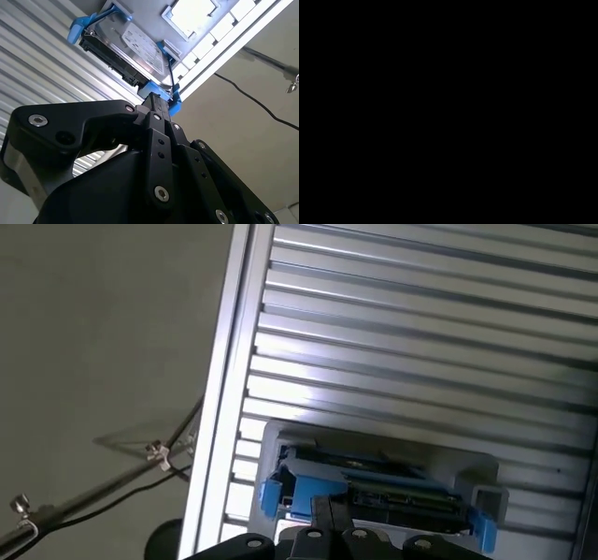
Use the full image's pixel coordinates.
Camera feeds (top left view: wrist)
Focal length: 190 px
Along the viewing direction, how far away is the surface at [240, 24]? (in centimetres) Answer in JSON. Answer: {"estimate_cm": 29.4}
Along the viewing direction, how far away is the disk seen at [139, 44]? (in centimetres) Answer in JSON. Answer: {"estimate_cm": 21.6}
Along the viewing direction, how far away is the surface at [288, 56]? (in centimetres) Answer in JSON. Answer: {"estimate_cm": 121.2}
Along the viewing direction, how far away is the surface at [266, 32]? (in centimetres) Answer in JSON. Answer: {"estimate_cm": 110.7}
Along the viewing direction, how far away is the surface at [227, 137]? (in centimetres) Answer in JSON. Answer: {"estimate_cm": 163.3}
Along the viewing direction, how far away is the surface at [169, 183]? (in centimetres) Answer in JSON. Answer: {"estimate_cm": 7.3}
